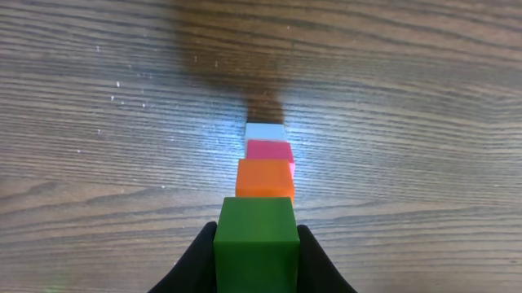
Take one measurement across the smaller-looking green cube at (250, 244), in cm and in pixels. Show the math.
Actual span ~ 2.5 cm
Endpoints: (214, 244), (298, 244)
Span in the image = 298 - 214 = 84 px
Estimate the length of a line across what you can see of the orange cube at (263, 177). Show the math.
Actual span ~ 2.4 cm
Endpoints: (237, 176), (292, 180)
Span in the image = sqrt((292 - 237)**2 + (180 - 176)**2) = 55 px
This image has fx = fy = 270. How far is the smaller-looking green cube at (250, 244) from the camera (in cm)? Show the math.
Depth = focal length * actual span / span in the image = 270 * 2.5 / 84 = 8.0 cm
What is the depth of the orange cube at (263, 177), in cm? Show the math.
Depth = focal length * actual span / span in the image = 270 * 2.4 / 55 = 11.8 cm
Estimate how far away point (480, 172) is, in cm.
20.4
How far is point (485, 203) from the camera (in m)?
0.216
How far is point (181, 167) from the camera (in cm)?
19.7
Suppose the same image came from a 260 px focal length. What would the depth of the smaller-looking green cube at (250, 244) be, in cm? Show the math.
Depth = focal length * actual span / span in the image = 260 * 2.5 / 84 = 7.7 cm
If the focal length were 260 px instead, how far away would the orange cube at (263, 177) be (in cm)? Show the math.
Depth = focal length * actual span / span in the image = 260 * 2.4 / 55 = 11.3 cm
